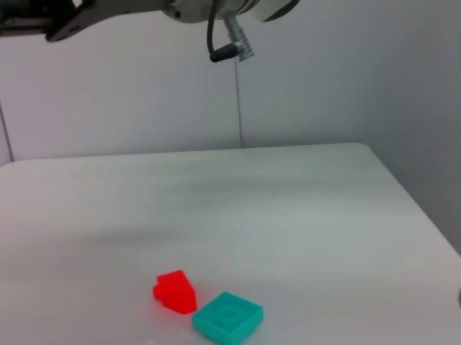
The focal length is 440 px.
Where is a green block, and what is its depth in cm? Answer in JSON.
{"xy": [229, 318], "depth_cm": 26.4}
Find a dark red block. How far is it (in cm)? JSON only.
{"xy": [173, 289], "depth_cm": 29.8}
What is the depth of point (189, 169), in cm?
62.1
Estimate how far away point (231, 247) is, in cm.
38.0
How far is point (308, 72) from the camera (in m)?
0.701
